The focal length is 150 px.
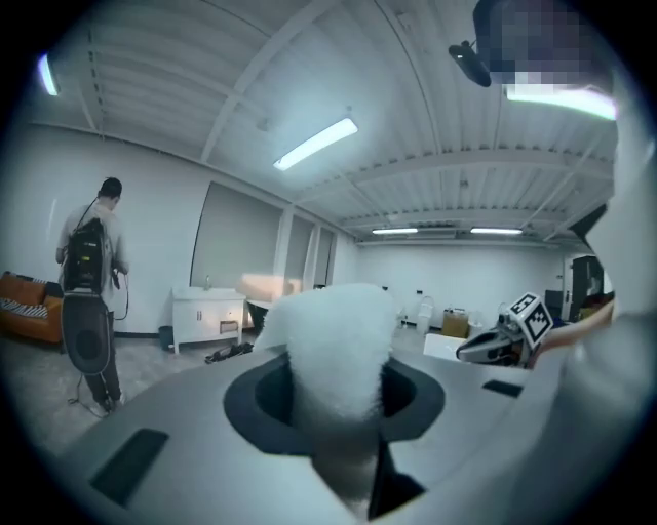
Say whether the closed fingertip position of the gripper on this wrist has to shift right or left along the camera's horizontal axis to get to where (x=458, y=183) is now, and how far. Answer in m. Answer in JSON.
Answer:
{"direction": "right", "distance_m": 2.035}

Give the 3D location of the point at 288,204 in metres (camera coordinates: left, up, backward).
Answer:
(0.976, 1.381, -3.349)

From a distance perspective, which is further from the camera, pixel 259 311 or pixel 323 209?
pixel 323 209

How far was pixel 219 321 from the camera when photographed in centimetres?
186.6

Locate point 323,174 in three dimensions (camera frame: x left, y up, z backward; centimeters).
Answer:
(13.4, 154.9, -244.4)

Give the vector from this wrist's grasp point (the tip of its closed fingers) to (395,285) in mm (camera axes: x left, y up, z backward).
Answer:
(-2031, -611, -4609)

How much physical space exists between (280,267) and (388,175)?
8.742 feet

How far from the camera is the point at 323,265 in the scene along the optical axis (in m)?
4.560

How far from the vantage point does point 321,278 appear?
4.498 m

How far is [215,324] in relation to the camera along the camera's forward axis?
181.6 cm

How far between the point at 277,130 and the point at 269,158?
62.9cm

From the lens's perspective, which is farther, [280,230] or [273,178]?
[280,230]

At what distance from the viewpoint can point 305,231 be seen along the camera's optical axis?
153.28 inches

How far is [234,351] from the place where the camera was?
1.695 metres

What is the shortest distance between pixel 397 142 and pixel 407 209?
1.947 m

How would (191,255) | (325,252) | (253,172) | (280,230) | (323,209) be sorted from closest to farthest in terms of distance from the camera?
(191,255), (253,172), (280,230), (323,209), (325,252)

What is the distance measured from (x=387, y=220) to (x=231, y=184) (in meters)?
3.450

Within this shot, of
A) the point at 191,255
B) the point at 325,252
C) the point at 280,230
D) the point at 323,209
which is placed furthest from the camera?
the point at 325,252

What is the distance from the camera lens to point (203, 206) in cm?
208.1

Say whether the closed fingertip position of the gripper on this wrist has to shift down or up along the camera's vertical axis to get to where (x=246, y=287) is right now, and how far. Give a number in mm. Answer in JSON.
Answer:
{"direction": "down", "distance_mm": 390}

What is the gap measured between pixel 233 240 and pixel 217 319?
142.4 cm

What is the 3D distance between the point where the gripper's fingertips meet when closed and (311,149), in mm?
1881

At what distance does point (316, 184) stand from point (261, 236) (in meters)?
1.520

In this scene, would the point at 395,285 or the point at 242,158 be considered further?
the point at 395,285

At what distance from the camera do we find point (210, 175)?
205.2cm

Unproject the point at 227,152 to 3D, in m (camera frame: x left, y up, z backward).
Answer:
(1.628, 1.763, -1.837)

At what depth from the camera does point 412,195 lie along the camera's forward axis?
8.612ft
